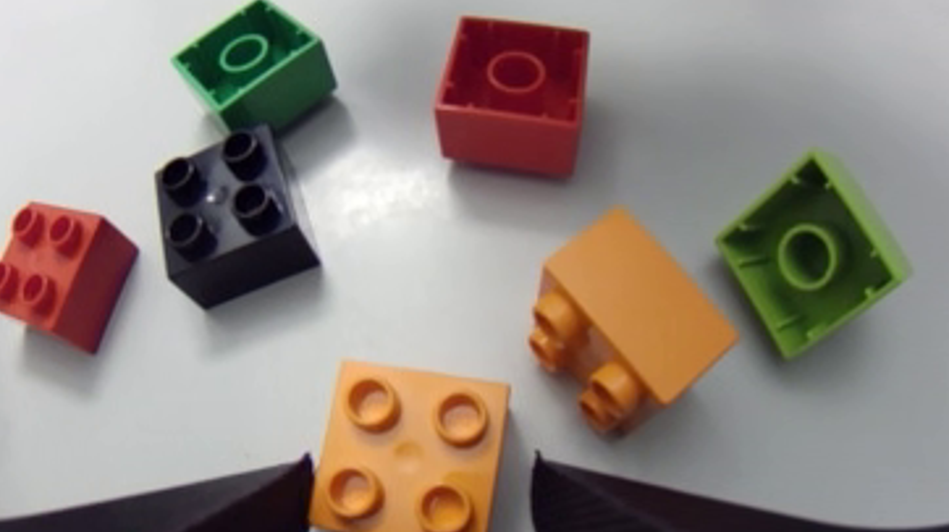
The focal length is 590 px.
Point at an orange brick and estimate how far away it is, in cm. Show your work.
Position in the image: (405, 457)
Endpoints: (323, 442), (496, 473)
Apparent span = √((496 - 323)² + (473 - 442)²) = 176 px
Actual span ≈ 3.2 cm
Distance from the camera = focal length × actual span / apparent span = 590 × 3.2 / 176 = 10.7 cm
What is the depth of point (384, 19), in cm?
16.6
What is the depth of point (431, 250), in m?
0.136
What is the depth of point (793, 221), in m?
0.107
